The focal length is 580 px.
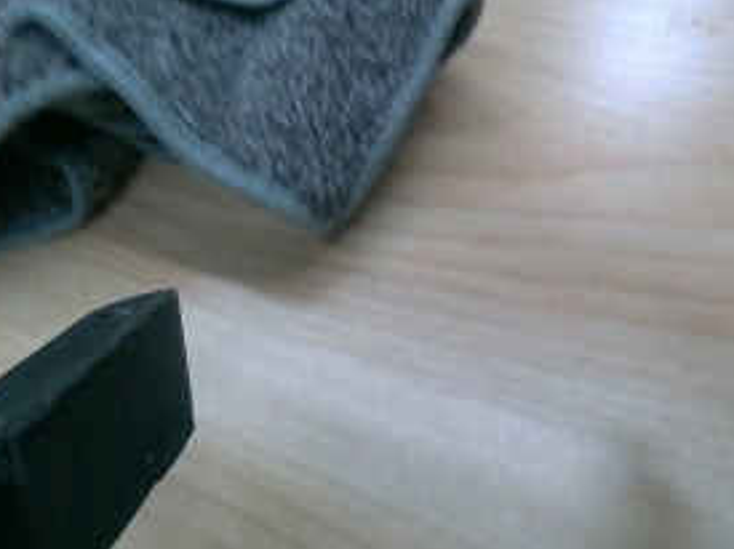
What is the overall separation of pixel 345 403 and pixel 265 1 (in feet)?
0.335

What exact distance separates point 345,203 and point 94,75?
2.21 inches

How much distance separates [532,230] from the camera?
0.142 m

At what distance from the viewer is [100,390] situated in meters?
0.069

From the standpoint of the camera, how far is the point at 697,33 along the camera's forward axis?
0.178 m

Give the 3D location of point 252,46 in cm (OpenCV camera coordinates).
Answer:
(-2.8, -5.6, 14.6)

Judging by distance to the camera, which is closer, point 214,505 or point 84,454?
point 84,454

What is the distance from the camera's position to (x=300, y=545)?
110mm

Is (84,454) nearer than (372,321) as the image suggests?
Yes

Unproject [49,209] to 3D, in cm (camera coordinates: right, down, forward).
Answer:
(-7.9, -1.6, 15.2)

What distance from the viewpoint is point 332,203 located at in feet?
0.423

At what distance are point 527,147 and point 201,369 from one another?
0.101m

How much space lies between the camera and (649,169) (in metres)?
0.150

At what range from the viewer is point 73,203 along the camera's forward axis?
14.7 cm

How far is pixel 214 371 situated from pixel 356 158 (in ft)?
0.186

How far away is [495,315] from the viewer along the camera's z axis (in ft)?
0.429

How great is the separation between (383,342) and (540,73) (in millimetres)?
101

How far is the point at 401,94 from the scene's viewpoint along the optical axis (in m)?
0.136

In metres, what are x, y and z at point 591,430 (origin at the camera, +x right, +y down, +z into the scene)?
(0.046, 0.032, 0.115)

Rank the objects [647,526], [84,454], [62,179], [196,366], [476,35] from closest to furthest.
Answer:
1. [84,454]
2. [647,526]
3. [196,366]
4. [62,179]
5. [476,35]

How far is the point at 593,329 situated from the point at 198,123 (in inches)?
3.80

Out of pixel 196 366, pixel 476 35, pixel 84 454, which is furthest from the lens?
pixel 476 35
